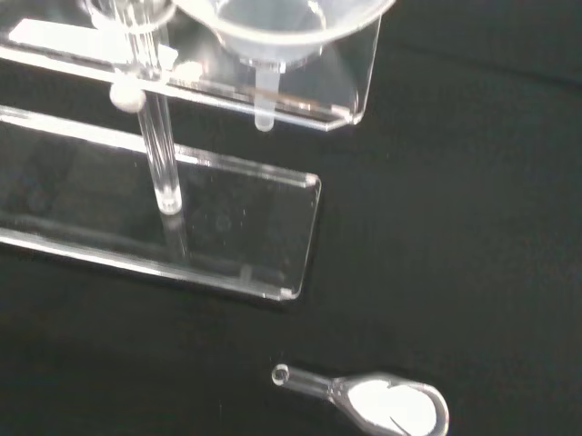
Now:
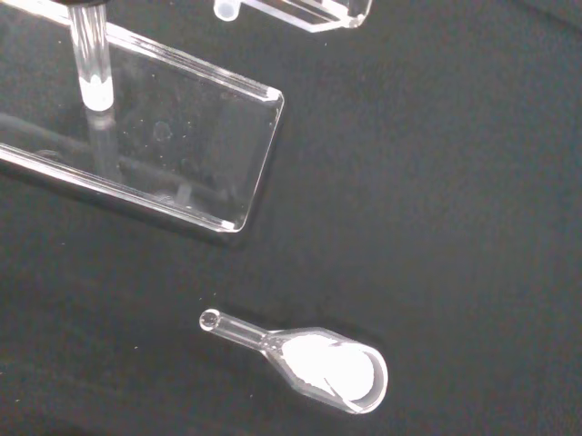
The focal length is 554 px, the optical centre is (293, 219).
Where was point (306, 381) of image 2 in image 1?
[374, 423]
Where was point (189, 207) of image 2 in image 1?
[251, 283]
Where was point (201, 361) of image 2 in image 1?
[277, 415]
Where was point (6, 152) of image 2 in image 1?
[101, 256]
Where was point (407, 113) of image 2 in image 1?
[431, 177]
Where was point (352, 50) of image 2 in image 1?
[373, 133]
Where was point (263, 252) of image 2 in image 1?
[319, 313]
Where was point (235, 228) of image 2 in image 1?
[293, 295]
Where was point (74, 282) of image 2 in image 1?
[164, 356]
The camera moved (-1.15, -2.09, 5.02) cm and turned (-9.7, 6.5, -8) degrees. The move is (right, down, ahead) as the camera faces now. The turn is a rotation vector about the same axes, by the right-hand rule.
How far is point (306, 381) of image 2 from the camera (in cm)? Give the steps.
In image 1: (374, 423)
Lens distortion: small
Corrected for the turn = (374, 423) rotated by (9.7, -6.5, 8) degrees = (287, 325)
Shift in y = 325 - 381 = -56 px
Pixels from centre = 325 - 219 = 106 px
Depth = (focal length * move down - pixels from centre * move ahead) / shift = (554 * (-2.09) - 106 * 5.02) / (-56) = (-1157.86 - 532.12) / (-56) = -1689.98 / (-56) = 30.2 cm
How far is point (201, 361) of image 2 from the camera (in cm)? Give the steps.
In image 1: (277, 415)
Lens distortion: small
Corrected for the turn = (277, 415) rotated by (9.7, -6.5, 8) degrees = (196, 308)
Shift in y = 308 - 361 = -53 px
Pixels from centre = 308 - 219 = 89 px
Depth = (focal length * move down - pixels from centre * move ahead) / shift = (554 * (-2.09) - 89 * 5.02) / (-53) = (-1157.86 - 446.78) / (-53) = -1604.64 / (-53) = 30.3 cm
